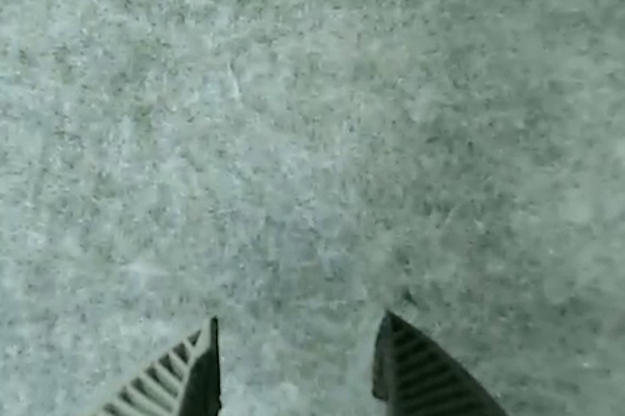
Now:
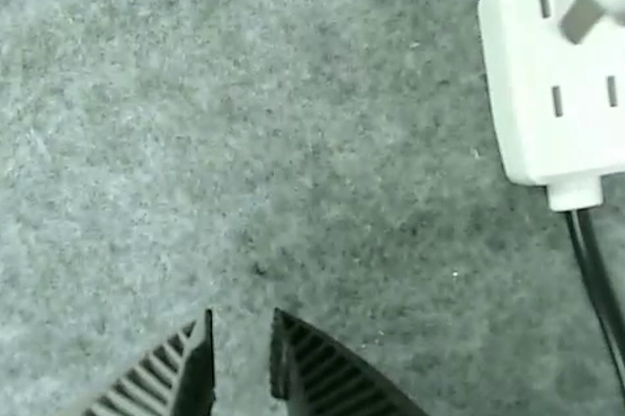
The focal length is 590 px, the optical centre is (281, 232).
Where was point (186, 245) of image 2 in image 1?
[342, 243]
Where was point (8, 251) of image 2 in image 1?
[162, 183]
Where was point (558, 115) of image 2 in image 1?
out of view
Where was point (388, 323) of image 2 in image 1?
[508, 387]
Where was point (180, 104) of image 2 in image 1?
[385, 102]
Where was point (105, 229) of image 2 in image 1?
[267, 197]
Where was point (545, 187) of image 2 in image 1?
out of view
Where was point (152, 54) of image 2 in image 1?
[374, 40]
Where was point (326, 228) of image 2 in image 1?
[482, 278]
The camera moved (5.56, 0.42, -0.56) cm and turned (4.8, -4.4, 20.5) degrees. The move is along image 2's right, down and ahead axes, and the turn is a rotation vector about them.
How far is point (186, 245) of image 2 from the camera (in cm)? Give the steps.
In image 1: (342, 243)
Lens distortion: small
With the camera's turn undone = (342, 243) rotated by (-4.8, 4.4, -20.5) degrees = (396, 261)
Shift in x = 396 - 186 = 210 px
Pixels from centre = 396 - 281 = 115 px
Depth = (focal length · move right - pixels from centre · move ahead) / shift = (590 · 5.56 - 115 · (-0.56)) / 210 = (3280.4 - (-64.4)) / 210 = 3344.8 / 210 = 15.9 cm
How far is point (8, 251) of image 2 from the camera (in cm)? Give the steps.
In image 1: (162, 183)
Lens distortion: small
With the camera's turn undone = (162, 183) rotated by (-4.8, 4.4, -20.5) degrees = (207, 268)
Shift in x = 207 - 8 = 199 px
Pixels from centre = 207 - 281 = -74 px
Depth = (focal length · move right - pixels from centre · move ahead) / shift = (590 · 5.56 - (-74) · (-0.56)) / 199 = (3280.4 - 41.44) / 199 = 3238.96 / 199 = 16.3 cm
